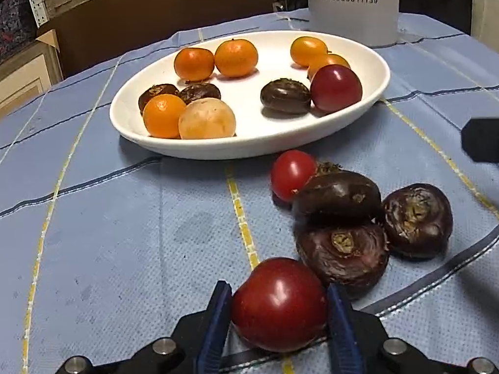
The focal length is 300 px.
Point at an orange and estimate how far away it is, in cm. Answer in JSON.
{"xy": [237, 55], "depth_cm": 27.4}
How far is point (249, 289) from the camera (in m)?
0.112
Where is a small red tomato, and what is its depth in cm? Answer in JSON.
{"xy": [278, 309], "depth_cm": 10.6}
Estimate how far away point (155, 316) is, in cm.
14.0
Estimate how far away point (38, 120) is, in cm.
34.1
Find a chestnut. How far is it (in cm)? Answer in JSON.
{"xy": [417, 212], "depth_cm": 14.6}
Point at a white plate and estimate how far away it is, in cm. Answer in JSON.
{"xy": [243, 99], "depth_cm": 26.4}
